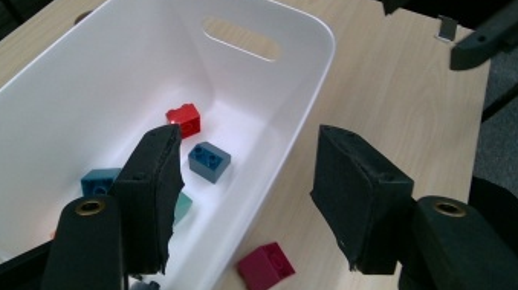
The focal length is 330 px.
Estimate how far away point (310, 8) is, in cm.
49.5
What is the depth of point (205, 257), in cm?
29.8
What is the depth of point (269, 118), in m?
0.363
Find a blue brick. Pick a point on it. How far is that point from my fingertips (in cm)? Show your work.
Where the fingertips would meet: pixel (249, 157), depth: about 11.4 cm
Blue brick: pixel (208, 159), depth: about 31.3 cm
Ahead = object depth - fingertip depth = 31.3 - 11.4 = 19.9 cm
Right of the fingertips: about -2.2 cm
Down from the fingertips: about 1.5 cm
Total distance = sqrt(ahead^2 + right^2 + down^2) = sqrt(19.9^2 + (-2.2)^2 + 1.5^2) = 20.1 cm
